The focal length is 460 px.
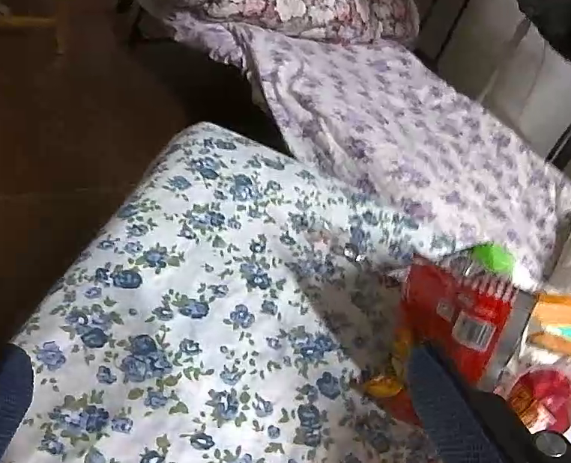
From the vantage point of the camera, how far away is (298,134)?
32.99 inches

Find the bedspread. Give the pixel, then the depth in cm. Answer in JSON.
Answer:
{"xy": [183, 375], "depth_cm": 22.0}

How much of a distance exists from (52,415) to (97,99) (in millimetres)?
1191

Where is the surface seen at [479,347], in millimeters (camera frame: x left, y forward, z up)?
(-92, 198, -54)

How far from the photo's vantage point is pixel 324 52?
1170 millimetres

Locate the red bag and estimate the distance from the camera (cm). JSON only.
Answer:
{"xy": [460, 315], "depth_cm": 20.3}

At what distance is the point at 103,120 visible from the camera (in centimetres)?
113.6

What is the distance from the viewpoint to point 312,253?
316 millimetres

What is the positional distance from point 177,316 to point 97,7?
1.838m

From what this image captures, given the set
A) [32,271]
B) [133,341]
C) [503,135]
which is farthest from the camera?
[503,135]

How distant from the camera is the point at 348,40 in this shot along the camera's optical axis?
4.171ft

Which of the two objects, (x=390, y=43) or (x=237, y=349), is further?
(x=390, y=43)

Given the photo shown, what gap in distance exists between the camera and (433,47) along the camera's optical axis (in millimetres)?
1697

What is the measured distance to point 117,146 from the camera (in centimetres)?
108.7

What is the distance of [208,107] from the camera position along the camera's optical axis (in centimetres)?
134.8

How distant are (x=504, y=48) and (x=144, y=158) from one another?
4.228ft

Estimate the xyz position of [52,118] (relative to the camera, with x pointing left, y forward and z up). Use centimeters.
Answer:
(60.5, 107.0, 29.8)

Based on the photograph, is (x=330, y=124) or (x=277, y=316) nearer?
(x=277, y=316)

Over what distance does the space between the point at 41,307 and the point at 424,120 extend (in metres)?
1.068

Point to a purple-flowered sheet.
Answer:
(408, 128)
